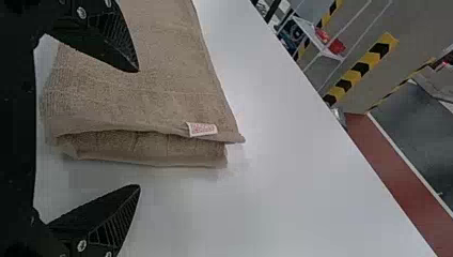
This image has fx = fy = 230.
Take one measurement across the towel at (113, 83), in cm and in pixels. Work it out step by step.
Physical span: about 17.8 cm
Edges: (46, 83), (219, 83)
Span in pixels = 219 - 46 = 173 px
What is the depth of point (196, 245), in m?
0.18
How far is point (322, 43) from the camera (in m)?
1.92
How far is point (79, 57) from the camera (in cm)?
22.8
